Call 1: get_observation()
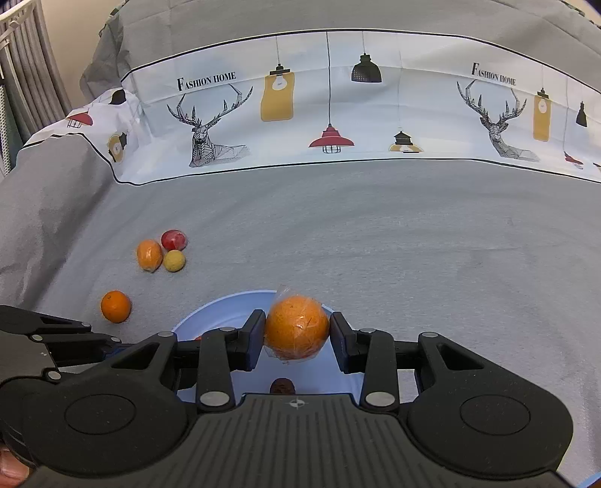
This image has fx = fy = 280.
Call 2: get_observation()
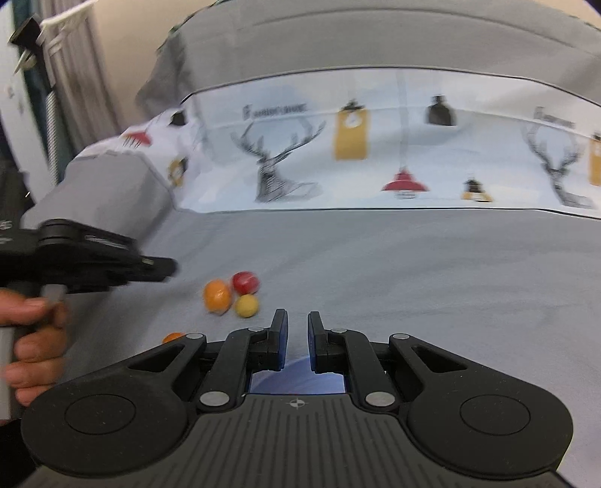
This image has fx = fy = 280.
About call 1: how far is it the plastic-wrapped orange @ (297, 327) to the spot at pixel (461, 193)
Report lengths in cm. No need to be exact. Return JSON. {"result_cm": 36}
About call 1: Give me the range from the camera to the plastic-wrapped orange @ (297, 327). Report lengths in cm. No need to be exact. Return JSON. {"result_cm": 13}
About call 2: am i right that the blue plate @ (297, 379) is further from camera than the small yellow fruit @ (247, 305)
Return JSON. {"result": false}
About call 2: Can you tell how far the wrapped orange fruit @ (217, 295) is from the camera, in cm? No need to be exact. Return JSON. {"result_cm": 32}
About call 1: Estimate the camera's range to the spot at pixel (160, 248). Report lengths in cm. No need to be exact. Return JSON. {"result_cm": 33}
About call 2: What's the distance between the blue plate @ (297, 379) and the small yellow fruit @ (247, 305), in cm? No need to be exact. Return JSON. {"result_cm": 11}
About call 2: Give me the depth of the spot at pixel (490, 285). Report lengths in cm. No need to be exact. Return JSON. {"result_cm": 29}
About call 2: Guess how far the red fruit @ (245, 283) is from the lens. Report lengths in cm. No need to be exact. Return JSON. {"result_cm": 33}
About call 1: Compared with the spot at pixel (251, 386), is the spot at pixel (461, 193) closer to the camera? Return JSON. {"result": false}
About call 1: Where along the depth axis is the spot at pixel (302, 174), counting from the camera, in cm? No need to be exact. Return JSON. {"result_cm": 43}
